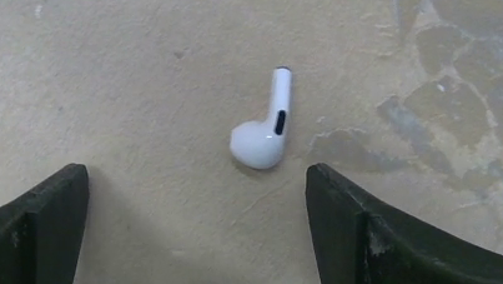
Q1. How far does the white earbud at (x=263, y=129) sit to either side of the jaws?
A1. From here, 2.2 cm to the right.

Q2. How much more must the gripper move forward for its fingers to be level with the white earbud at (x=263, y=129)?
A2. 1.7 cm more.

